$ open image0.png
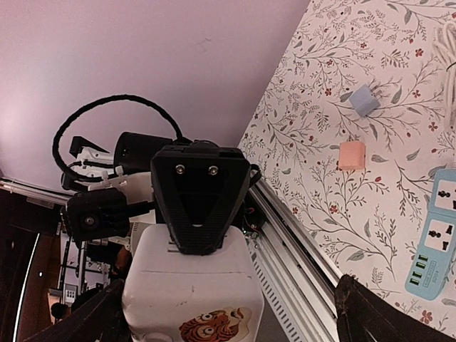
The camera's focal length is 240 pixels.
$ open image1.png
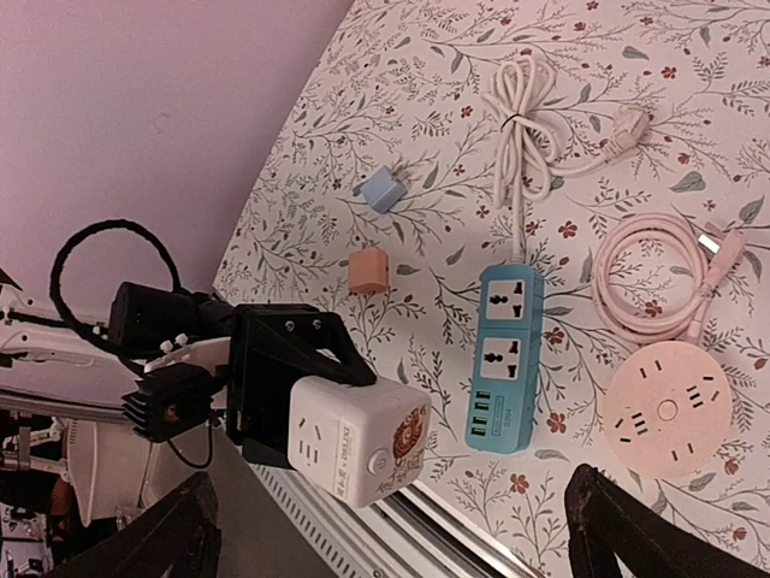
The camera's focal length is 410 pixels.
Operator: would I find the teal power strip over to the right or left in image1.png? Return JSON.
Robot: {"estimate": "right"}
